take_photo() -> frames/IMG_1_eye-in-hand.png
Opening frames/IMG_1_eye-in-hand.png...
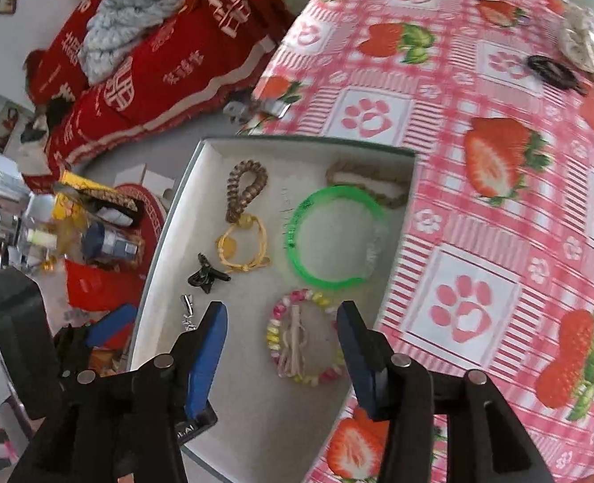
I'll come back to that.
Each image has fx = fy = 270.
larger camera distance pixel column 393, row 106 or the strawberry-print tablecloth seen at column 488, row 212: Pixel column 393, row 106.
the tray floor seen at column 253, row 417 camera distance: 196 mm.
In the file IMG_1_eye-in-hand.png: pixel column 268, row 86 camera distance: 283 mm.
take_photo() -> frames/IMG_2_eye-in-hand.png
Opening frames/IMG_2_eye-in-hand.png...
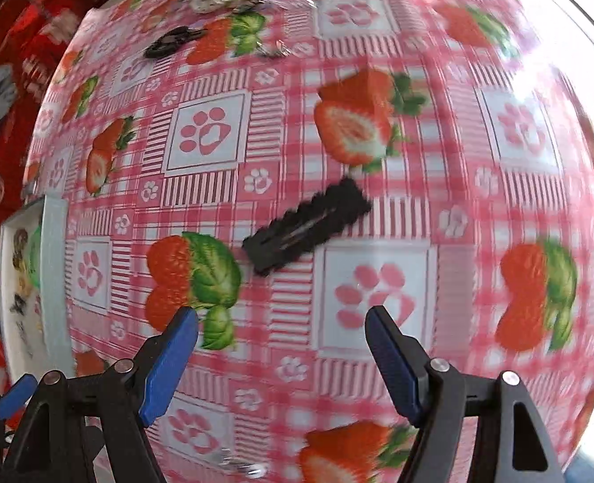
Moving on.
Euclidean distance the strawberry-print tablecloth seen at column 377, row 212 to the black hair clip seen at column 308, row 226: 43 mm.
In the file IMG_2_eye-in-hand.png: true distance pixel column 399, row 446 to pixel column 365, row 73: 268 mm.
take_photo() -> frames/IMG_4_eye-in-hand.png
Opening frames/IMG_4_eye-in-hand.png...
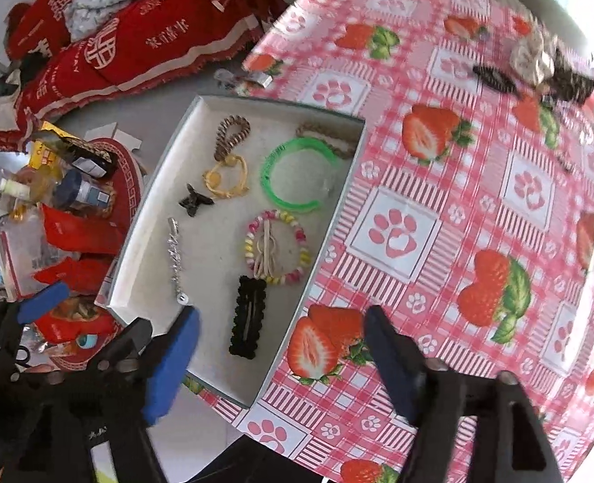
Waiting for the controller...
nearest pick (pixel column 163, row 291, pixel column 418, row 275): Pixel column 418, row 275.
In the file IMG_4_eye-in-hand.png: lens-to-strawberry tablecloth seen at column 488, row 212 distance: 227 mm.
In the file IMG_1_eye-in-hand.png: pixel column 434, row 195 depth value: 186 mm.
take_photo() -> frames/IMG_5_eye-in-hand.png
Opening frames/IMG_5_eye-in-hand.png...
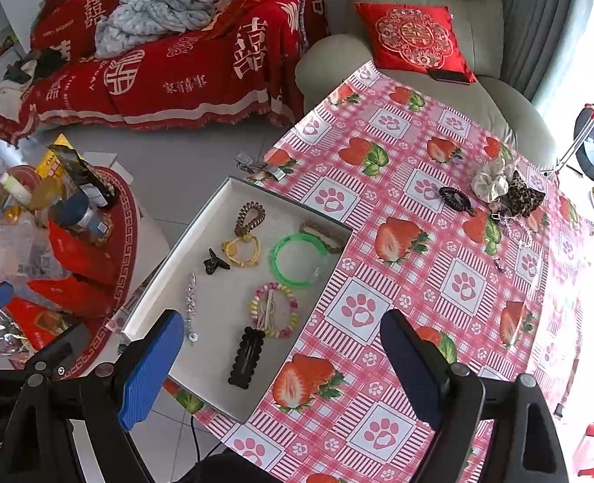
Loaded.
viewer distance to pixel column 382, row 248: 394 mm.
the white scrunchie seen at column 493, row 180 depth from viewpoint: 412 mm.
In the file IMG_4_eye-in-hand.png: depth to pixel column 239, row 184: 277 mm.
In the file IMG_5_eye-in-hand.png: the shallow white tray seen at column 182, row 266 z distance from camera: 382 mm.
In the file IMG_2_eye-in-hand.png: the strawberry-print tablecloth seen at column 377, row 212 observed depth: 160 mm.
